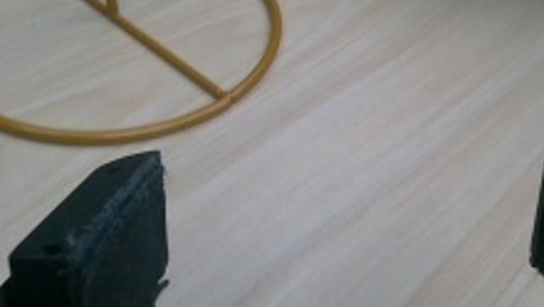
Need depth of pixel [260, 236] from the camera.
19.2 cm, roughly.
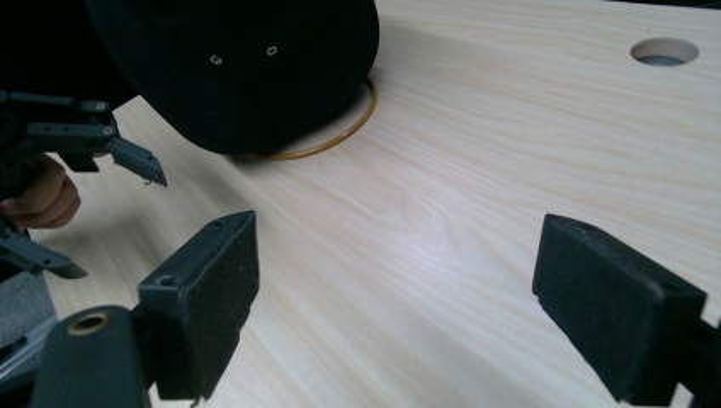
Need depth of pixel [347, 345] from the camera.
22.8 cm, roughly.
